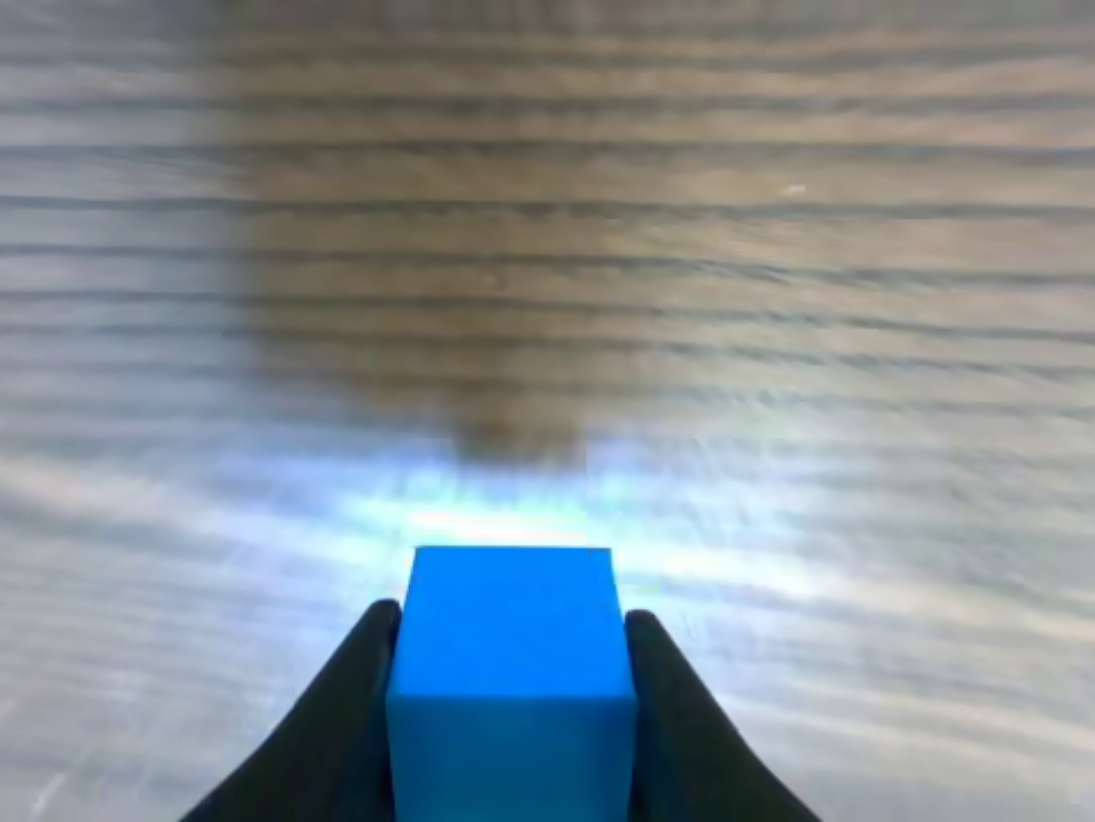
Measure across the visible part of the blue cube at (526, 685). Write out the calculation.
Actual span ≈ 2.6 cm
Edges: (388, 685), (633, 685)
Apparent span = 633 − 388 = 245 px
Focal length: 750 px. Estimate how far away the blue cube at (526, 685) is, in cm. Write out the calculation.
Distance = focal length × actual span / apparent span = 750 × 2.6 / 245 = 8.0 cm
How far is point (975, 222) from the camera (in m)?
0.13
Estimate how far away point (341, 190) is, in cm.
12.6
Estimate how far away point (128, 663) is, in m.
0.16
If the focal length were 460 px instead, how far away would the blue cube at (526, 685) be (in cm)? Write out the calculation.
Distance = focal length × actual span / apparent span = 460 × 2.6 / 245 = 4.9 cm
